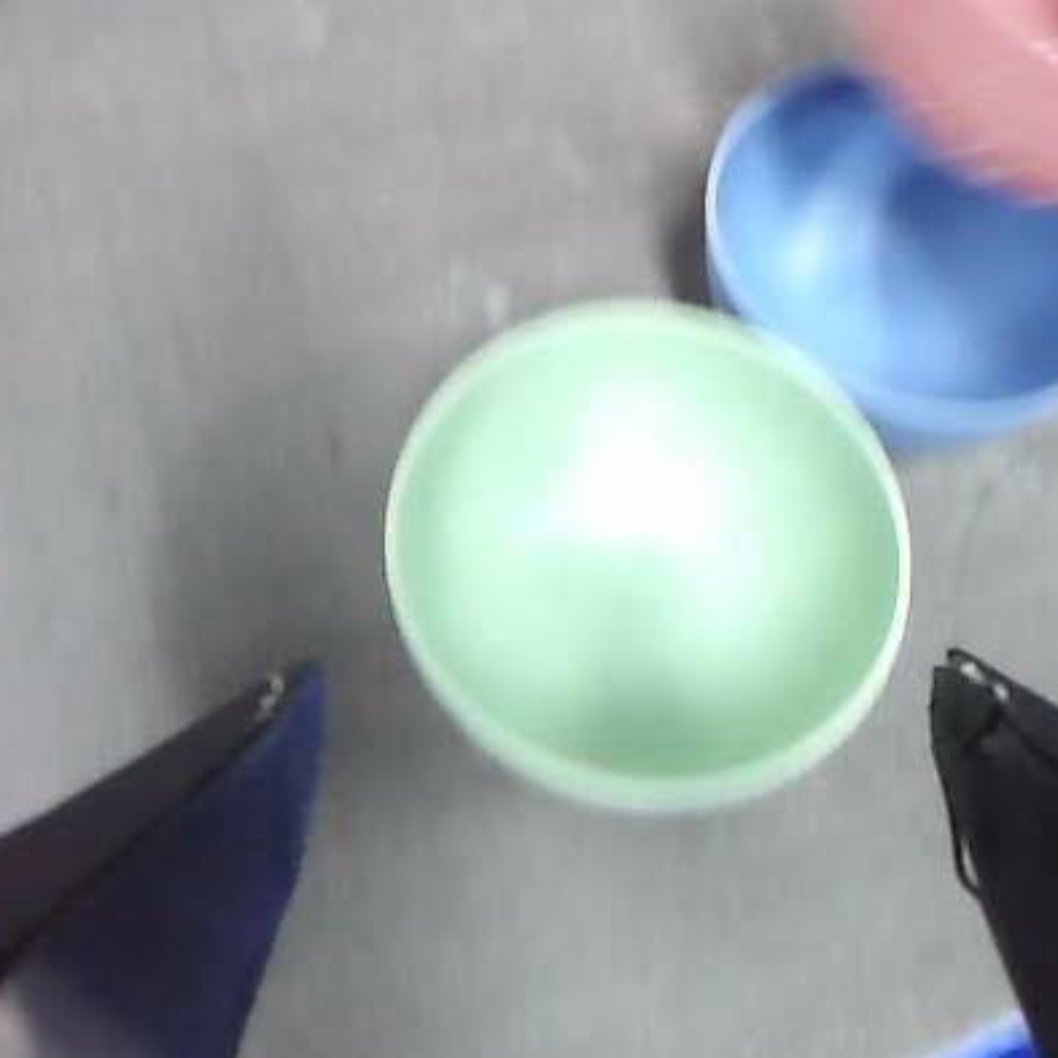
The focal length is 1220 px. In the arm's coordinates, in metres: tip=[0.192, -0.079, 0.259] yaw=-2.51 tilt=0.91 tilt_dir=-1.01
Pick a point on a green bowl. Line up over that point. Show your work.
Green bowl: pixel (650, 542)
Going straight down, the gripper lands at: (550, 1010)
Error right in the image ≈ 0.028 m
Error up in the image ≈ 0.141 m
Image right, in the arm's axes = (cos(yaw), sin(yaw)) = (cos(-2.51), sin(-2.51)) = (-0.807, -0.590)
Image up, in the arm's axes = (-sin(yaw), cos(yaw)) = (0.590, -0.807)
Move = error right * image right + error up * image up = 0.028 * (-0.807, -0.590) + 0.141 * (0.590, -0.807) = (0.061, -0.130) m
Goal = tip + move = (0.192, -0.079) + (0.061, -0.130) = (0.253, -0.209) m
Distance to move = sqrt(0.061^2 + (-0.130)^2) = 0.144 m
Lined up before moving (within 0.02 m)? 0.144 >= 0.02, so no
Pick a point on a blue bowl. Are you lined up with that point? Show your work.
Blue bowl: pixel (962, 305)
Going straight down, the gripper lands at: (550, 1010)
Error right in the image ≈ 0.146 m
Error up in the image ≈ 0.240 m
Image right, in the arm's axes = (cos(yaw), sin(yaw)) = (cos(-2.51), sin(-2.51)) = (-0.807, -0.590)
Image up, in the arm's axes = (-sin(yaw), cos(yaw)) = (0.590, -0.807)
Move = error right * image right + error up * image up = 0.146 * (-0.807, -0.590) + 0.240 * (0.590, -0.807) = (0.024, -0.280) m
Goal = tip + move = (0.192, -0.079) + (0.024, -0.280) = (0.216, -0.359) m
Distance to move = sqrt(0.024^2 + (-0.280)^2) = 0.281 m
Lined up (within 0.02 m)? 0.281 >= 0.02, so no
